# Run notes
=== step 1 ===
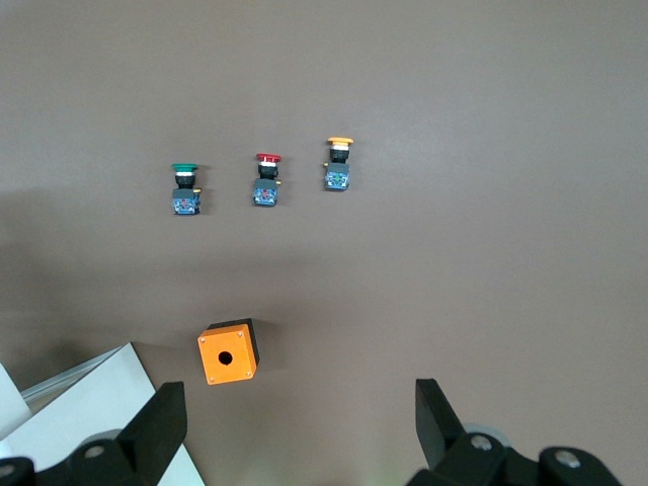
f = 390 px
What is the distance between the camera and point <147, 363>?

66.3 cm.

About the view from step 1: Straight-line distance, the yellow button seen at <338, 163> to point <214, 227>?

22.5 cm.

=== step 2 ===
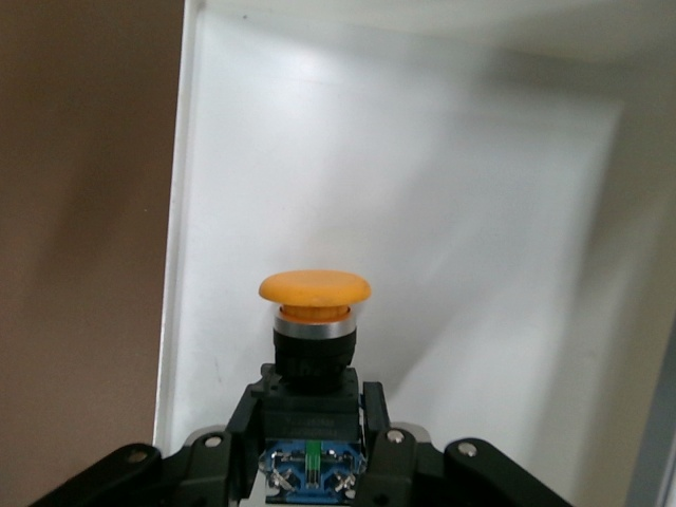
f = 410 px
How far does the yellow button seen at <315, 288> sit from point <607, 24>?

12.9 cm.

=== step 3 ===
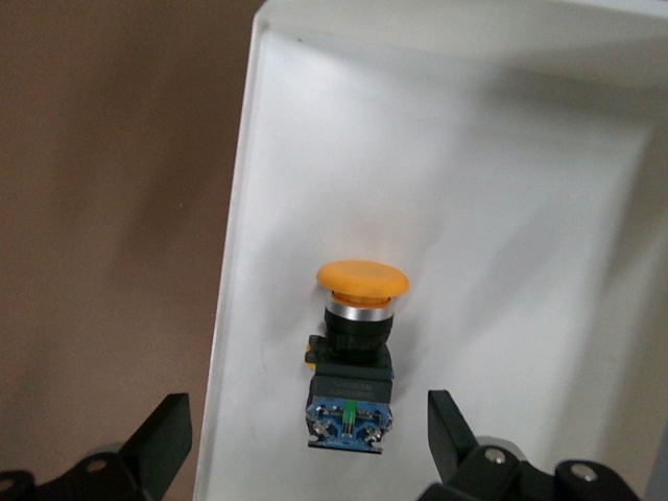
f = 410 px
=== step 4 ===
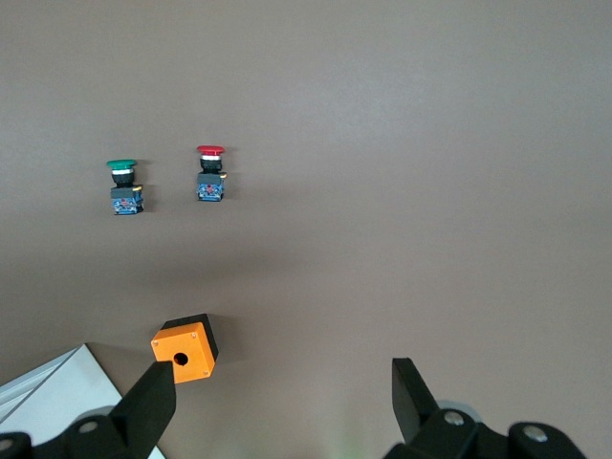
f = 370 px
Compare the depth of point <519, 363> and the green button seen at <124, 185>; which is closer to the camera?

The green button seen at <124, 185>.

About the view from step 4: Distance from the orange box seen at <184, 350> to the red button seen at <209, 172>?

26.7 cm.

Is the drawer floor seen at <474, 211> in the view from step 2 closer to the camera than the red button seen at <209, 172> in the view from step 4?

Yes.

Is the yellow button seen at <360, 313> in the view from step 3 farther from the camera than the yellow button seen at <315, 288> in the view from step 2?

Yes.

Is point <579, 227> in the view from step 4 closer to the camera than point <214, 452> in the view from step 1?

Yes.

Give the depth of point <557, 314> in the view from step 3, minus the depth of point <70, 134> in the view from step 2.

-18.0 cm.

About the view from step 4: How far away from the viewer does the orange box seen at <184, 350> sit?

55.0 cm.

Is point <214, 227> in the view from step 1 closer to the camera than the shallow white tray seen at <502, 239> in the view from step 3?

No.

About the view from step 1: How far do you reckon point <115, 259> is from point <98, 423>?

25.3 cm.

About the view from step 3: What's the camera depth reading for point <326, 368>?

16.8 cm.

